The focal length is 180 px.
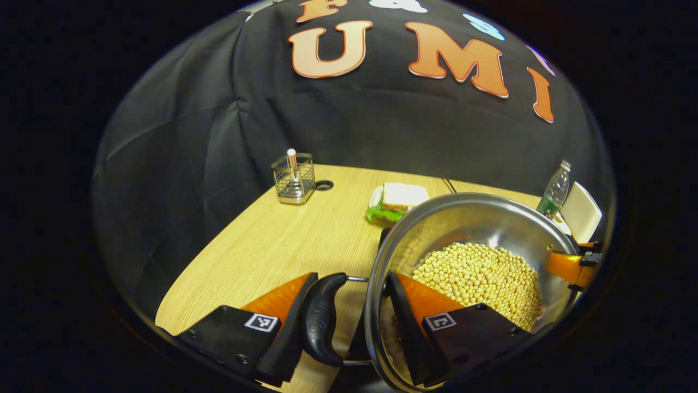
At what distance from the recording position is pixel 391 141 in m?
0.562

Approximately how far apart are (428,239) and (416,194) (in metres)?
0.213

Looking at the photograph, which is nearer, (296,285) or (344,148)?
(296,285)

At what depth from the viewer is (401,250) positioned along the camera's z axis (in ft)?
0.520

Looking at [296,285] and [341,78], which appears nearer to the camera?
[296,285]

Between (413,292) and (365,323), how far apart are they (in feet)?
0.136

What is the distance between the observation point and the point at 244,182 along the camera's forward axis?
60.4cm

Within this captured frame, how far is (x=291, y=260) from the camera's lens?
0.845 feet

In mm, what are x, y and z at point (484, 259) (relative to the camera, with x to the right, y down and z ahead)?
(173, 88, 158)

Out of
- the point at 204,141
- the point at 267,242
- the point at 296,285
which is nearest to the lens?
the point at 296,285

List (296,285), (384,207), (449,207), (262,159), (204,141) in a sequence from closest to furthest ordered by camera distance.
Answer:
(296,285), (449,207), (384,207), (204,141), (262,159)

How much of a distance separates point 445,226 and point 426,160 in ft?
1.481

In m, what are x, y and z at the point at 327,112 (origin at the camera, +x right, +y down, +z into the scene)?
(-0.076, -0.351, 0.560)

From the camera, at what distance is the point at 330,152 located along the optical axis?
668 mm

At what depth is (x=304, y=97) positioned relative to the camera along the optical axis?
1.759 feet

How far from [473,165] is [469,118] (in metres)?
0.192

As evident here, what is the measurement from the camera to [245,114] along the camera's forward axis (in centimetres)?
51.4

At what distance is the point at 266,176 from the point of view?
2.240 ft

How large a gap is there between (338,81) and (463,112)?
1.429 ft

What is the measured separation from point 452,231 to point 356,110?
20.65 inches

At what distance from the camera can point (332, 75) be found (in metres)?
0.454

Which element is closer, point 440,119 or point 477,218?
point 477,218

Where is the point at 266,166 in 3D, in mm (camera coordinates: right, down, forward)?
(-347, -151, 670)
